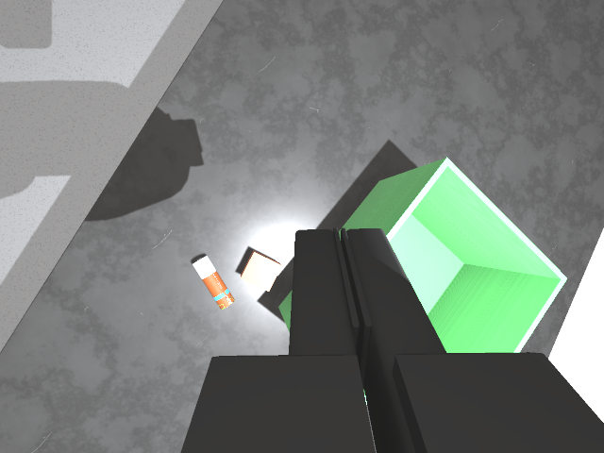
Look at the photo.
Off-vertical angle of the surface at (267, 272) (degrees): 90°
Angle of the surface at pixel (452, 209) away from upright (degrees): 0°
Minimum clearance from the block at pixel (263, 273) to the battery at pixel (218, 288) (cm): 2.3 cm
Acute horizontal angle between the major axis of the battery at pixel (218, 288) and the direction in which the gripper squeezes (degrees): 60°
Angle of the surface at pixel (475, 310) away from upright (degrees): 0°
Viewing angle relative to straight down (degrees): 11°
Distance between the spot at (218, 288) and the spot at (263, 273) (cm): 6.1 cm
